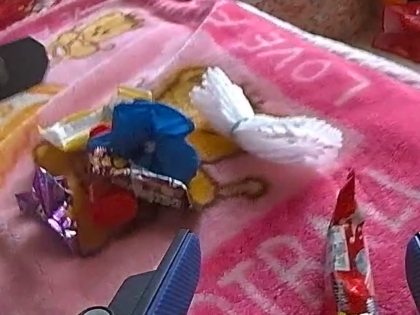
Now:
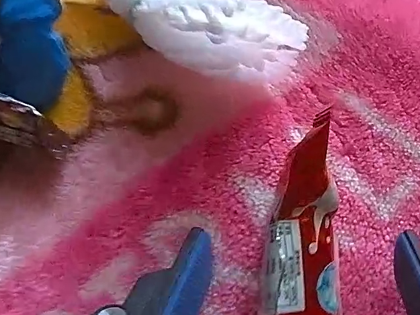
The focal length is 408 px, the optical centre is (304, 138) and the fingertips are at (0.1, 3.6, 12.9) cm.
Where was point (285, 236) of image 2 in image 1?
[336, 233]
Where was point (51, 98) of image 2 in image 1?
[189, 181]
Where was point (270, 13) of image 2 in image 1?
[319, 126]
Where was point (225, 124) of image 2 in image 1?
[298, 191]
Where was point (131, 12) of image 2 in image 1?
[232, 131]
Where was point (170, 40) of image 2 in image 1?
[261, 145]
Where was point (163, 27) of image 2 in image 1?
[256, 138]
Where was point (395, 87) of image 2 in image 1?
[398, 161]
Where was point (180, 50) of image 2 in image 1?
[267, 151]
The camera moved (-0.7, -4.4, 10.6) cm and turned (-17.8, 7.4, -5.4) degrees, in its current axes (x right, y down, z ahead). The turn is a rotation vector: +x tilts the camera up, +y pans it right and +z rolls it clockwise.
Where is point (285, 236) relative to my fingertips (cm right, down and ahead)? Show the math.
Same point in image 1: (336, 233)
Lens distortion: small
Corrected for the turn = (336, 233) rotated by (17.8, -7.4, 5.4) degrees = (280, 105)
Parallax in y = 105 - 236 = -131 px
Pixels from centre = 105 - 138 = -33 px
Depth = (focal length × move down - pixels from centre × move ahead) / parallax = (408 × (-4.4) - (-33) × 10.6) / (-131) = (-1795.2 - (-349.8)) / (-131) = -1445.4 / (-131) = 11.0 cm
Right of the camera = (x - centre x) × depth / focal length = (285 - 304) × 11.0 / 408 = -0.5 cm
Down from the camera = (y - centre y) × depth / focal length = (236 - 138) × 11.0 / 408 = 2.6 cm
From the fingertips = (right, down, depth) - fingertips = (-0.5, 2.6, 11.0) - (0.1, 3.6, 12.9) = (-0.6, -1.0, -1.9) cm
If I closed now, would that point be between the fingertips? maybe
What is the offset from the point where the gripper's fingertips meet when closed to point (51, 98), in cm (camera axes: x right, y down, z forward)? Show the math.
Same point in image 1: (189, 181)
Lens distortion: too large to triangulate
Depth ≈ 13.8 cm
Right of the camera ≈ -10.0 cm
Down from the camera ≈ -1.6 cm
From the fingertips = (right, down, depth) - fingertips = (-10.0, -1.6, 13.8) - (0.1, 3.6, 12.9) = (-10.1, -5.2, 0.9) cm
If I closed now, would that point be between the fingertips? no
